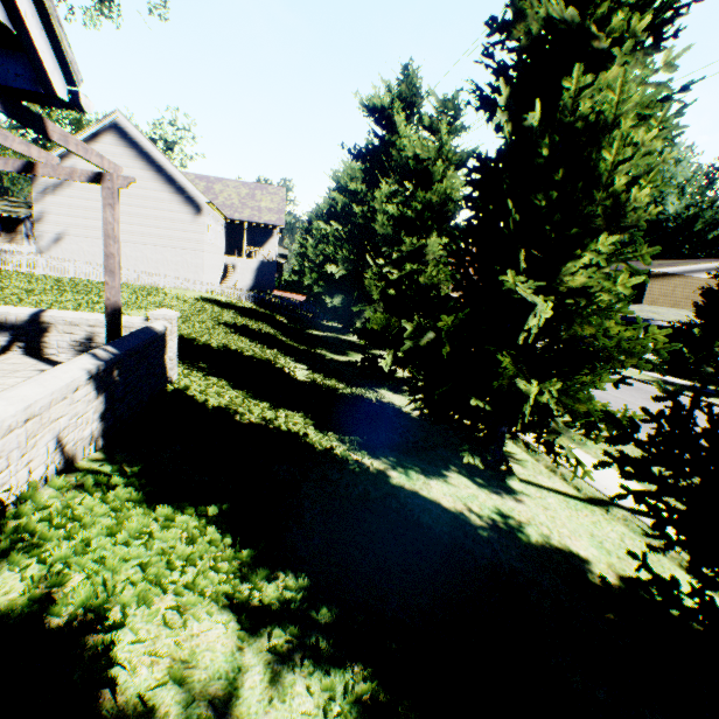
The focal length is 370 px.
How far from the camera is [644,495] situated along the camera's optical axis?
133 inches

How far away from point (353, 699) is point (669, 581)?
3.19 meters

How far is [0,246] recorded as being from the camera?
114 ft

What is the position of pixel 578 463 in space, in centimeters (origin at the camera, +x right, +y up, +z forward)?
(362, -172, 626)

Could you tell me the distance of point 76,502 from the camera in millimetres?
3030

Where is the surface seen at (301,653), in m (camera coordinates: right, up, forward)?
(-0.40, -2.00, 2.56)

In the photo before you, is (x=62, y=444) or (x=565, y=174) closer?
(x=62, y=444)

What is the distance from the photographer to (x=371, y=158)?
52.2 feet

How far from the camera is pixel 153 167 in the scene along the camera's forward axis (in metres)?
24.1

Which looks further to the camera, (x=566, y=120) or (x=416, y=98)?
(x=416, y=98)

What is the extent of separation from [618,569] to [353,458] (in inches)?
163

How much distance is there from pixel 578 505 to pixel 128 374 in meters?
7.76

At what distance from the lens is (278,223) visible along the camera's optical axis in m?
35.7

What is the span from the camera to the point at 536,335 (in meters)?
6.81

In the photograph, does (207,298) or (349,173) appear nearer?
(349,173)

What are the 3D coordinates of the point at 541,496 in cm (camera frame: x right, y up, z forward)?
(336, -253, 699)

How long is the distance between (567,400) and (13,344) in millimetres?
9488

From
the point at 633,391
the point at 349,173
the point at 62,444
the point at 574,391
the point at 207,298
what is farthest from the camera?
the point at 207,298

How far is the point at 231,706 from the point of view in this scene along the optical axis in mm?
2062

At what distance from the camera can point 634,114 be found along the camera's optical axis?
557cm

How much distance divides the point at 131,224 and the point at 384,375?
22.1m

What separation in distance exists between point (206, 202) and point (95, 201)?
6.86 meters

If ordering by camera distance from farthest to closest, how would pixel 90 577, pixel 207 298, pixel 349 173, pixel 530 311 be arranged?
pixel 207 298
pixel 349 173
pixel 530 311
pixel 90 577
